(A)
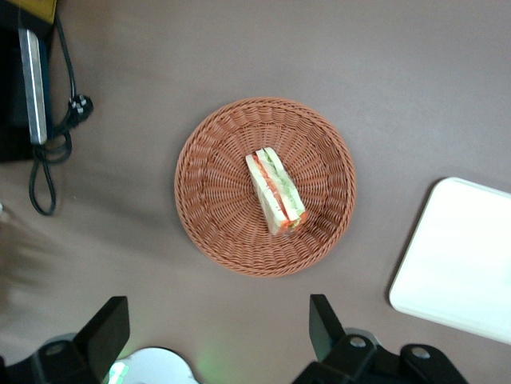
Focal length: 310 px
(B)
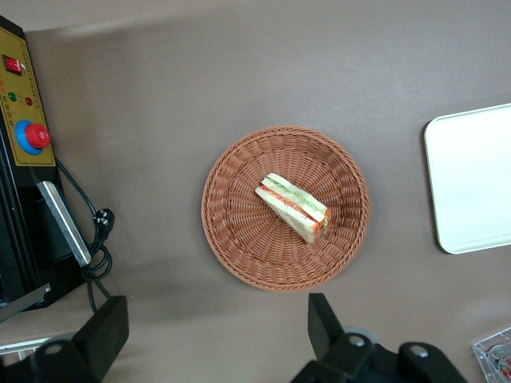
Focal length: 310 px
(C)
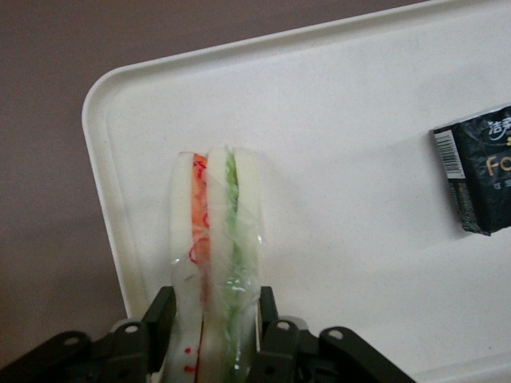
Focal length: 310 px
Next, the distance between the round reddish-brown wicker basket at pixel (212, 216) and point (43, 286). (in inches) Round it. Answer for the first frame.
15 inches
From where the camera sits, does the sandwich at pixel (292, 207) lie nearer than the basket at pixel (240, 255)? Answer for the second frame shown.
yes
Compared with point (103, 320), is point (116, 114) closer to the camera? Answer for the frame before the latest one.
no
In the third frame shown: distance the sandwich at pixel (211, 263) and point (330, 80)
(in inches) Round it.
6 inches
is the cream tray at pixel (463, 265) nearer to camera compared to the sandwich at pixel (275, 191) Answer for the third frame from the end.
no
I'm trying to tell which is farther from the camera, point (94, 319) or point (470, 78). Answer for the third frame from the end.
point (470, 78)
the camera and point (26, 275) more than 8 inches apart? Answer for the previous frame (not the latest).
yes
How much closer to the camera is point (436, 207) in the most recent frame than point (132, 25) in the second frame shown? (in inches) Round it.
14 inches
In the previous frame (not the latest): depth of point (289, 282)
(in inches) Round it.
22 inches
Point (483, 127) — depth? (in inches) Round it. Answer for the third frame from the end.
21 inches
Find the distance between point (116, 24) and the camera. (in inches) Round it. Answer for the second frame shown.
22 inches
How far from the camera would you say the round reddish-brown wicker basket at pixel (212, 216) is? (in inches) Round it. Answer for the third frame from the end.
22 inches
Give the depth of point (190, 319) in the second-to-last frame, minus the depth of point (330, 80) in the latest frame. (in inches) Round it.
16 inches
